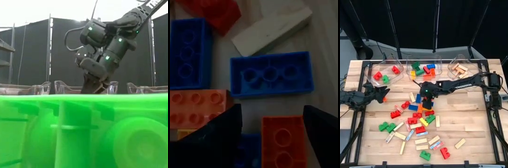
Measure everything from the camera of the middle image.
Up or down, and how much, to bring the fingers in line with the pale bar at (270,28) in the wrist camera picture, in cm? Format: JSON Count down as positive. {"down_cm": -5.5}
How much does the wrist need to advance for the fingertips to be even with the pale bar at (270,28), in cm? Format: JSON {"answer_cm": 4.9}
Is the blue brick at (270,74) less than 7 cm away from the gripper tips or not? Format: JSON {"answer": true}
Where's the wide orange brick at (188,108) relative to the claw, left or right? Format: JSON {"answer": "left"}
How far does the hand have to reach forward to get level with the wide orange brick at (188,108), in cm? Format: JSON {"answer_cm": 1.0}
